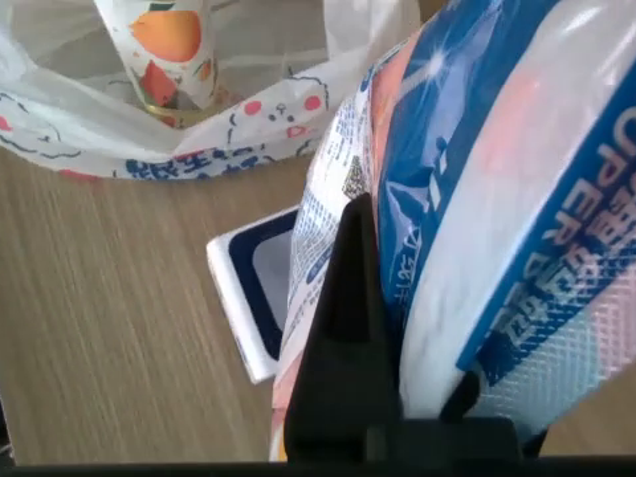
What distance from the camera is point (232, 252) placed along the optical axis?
271 mm

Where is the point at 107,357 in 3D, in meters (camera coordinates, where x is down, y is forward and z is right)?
(0.079, 0.297, -0.139)

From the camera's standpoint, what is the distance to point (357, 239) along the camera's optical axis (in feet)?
0.30

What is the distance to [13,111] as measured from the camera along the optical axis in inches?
10.84

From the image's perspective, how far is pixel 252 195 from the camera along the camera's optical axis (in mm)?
346

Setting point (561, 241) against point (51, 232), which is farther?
point (51, 232)

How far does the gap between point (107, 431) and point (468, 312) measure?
29.3 cm

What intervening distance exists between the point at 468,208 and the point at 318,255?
0.243ft

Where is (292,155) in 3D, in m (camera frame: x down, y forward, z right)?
(-0.063, 0.329, -0.019)

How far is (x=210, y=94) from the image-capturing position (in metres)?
0.34

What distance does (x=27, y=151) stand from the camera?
305 mm

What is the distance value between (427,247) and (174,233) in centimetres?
29.1

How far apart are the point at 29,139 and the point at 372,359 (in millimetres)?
308

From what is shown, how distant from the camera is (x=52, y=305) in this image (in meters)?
0.30

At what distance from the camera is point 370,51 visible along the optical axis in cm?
28.2

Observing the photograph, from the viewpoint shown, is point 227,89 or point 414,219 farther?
point 227,89

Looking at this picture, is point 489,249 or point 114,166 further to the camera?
point 114,166

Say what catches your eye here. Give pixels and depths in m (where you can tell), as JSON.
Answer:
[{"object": "scanner", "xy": [253, 286], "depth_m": 0.266}, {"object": "pouch", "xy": [545, 199]}]
